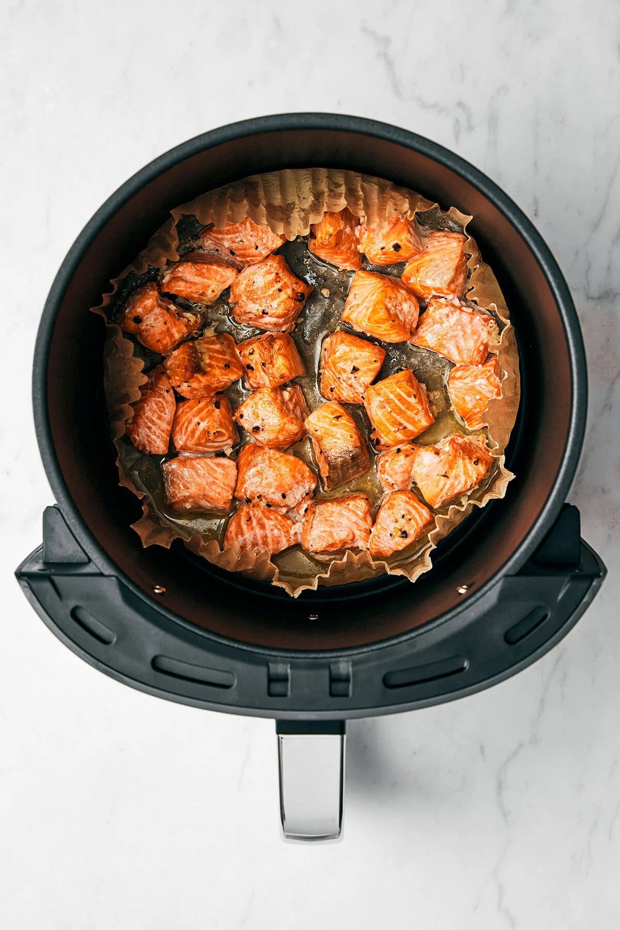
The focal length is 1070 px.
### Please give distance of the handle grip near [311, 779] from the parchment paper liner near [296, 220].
Roughly 25.6 centimetres.

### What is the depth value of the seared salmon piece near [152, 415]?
Roughly 51.0 centimetres.

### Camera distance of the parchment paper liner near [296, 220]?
Roughly 50.8 centimetres.

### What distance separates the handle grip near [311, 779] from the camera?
Roughly 45.9 centimetres.

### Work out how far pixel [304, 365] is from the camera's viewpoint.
Roughly 52.3 centimetres.

